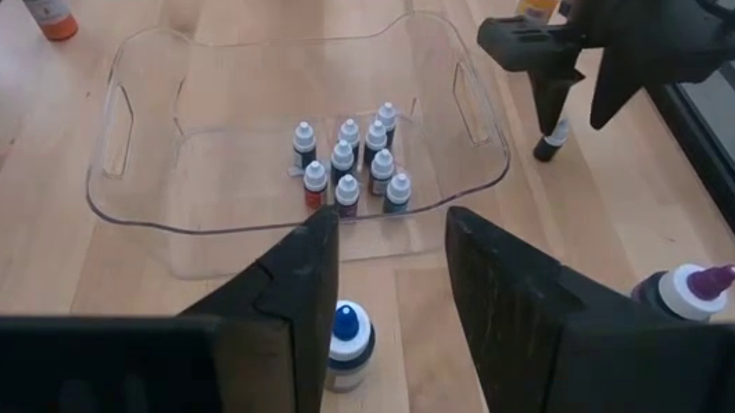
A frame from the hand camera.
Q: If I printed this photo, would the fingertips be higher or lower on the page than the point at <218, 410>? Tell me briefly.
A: In the photo, the fingertips appear higher than the point at <218, 410>.
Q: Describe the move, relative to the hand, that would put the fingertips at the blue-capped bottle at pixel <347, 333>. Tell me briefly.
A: 0.4 inches to the left, 4.2 inches down and 3.6 inches forward to get there.
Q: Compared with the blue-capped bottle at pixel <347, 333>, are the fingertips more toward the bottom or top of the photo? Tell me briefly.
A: The fingertips are closer to the top edge than the blue-capped bottle at pixel <347, 333>.
